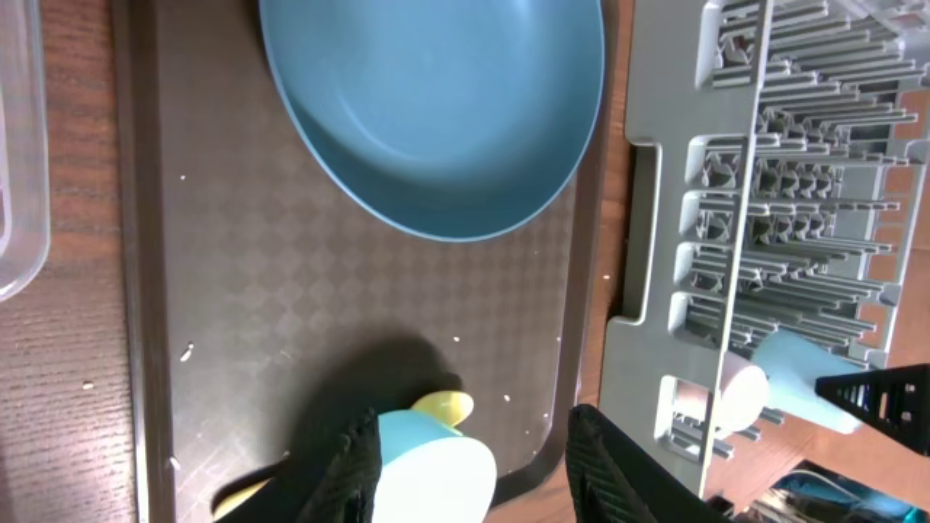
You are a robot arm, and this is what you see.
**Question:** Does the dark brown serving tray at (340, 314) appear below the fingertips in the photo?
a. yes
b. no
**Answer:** b.

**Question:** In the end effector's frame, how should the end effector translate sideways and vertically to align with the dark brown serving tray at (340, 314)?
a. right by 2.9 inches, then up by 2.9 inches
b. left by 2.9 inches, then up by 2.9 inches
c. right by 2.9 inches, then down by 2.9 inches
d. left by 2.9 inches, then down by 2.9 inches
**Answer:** d.

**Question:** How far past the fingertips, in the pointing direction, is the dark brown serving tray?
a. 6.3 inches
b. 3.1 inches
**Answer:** a.

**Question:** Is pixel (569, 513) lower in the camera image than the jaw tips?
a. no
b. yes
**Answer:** b.

